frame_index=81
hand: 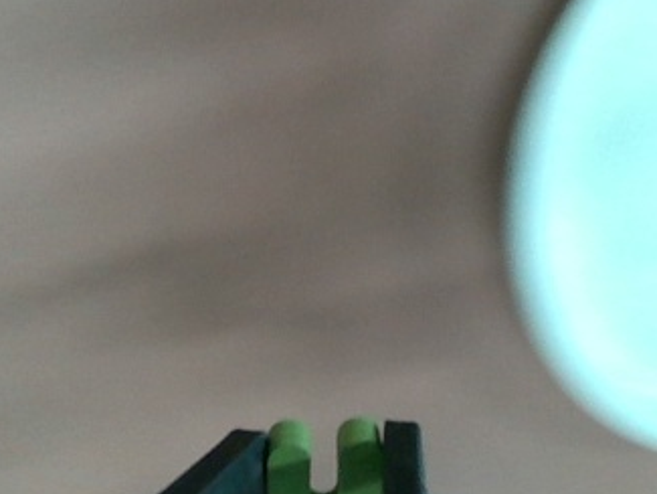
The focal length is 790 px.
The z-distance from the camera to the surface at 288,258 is 23.7 cm.
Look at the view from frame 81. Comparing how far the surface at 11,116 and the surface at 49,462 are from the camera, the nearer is the surface at 11,116.
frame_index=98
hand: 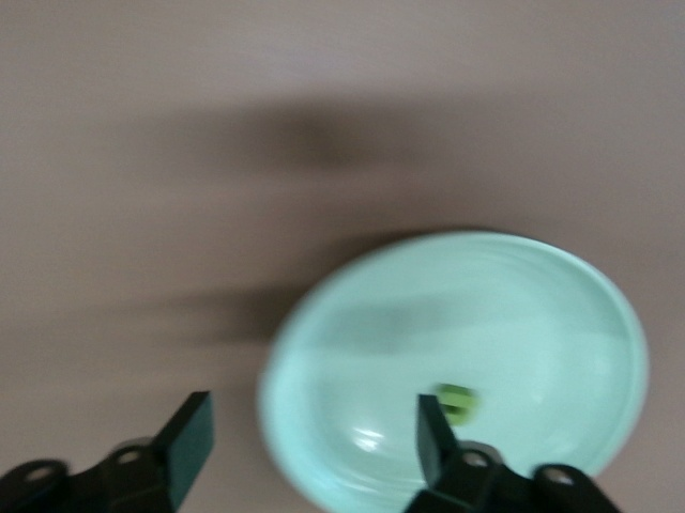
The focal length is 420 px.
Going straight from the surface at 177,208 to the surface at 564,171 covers 18.7 cm.
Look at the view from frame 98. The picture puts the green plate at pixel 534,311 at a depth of 21.7 cm.
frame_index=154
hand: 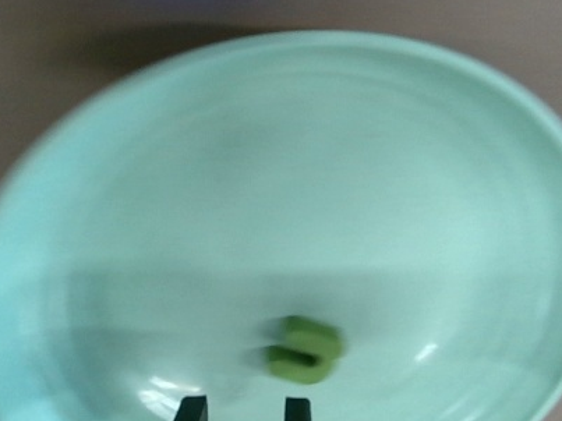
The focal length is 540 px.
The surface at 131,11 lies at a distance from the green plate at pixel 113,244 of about 6.6 cm.
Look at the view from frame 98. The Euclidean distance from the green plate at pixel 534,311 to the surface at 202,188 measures 17.9 cm.
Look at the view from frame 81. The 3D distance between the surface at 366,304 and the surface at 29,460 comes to 11.9 cm.
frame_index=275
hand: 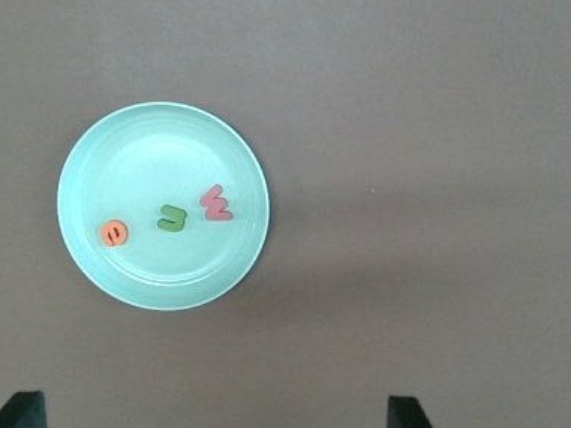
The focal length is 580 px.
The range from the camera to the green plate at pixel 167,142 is 54.4 cm.
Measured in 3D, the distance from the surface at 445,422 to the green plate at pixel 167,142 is 39.8 cm.
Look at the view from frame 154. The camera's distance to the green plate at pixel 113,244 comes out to 16.2 cm.
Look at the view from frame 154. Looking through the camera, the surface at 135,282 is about 17.1 cm away.
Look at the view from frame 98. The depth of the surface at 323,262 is 21.0 cm.
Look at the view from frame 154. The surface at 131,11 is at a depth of 14.0 cm.
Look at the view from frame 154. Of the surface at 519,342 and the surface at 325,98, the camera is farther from the surface at 519,342.
